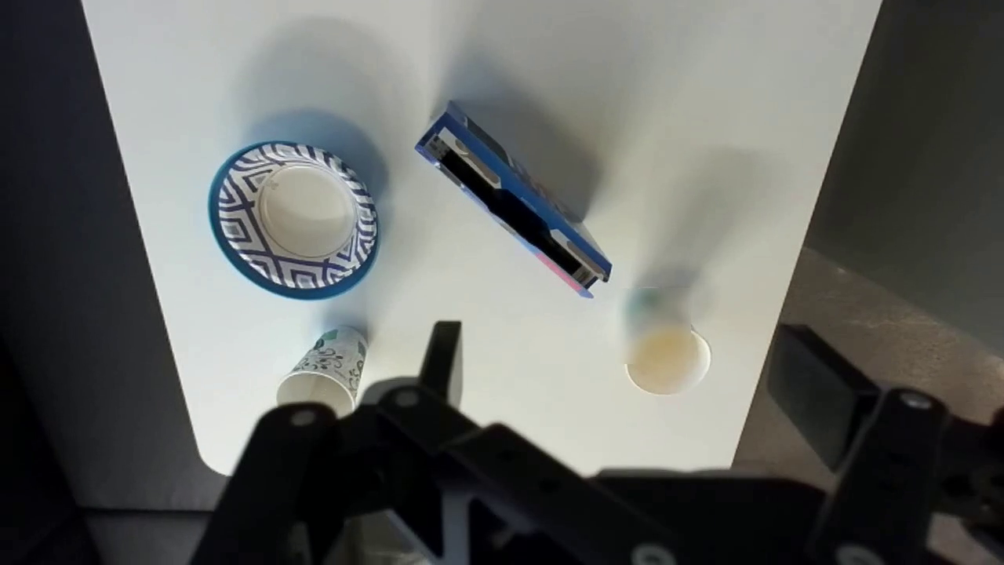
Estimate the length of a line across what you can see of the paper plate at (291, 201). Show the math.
Real size ≈ 16.6 cm
Edge pixels: (210, 220), (376, 220)
Apparent size = 376 − 210 = 166 px
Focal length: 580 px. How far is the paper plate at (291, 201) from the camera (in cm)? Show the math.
Depth = focal length × real size / apparent size = 580 × 16.6 / 166 = 58.0 cm
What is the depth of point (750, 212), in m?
0.635
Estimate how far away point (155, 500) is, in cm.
127.0
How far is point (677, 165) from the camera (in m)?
0.613
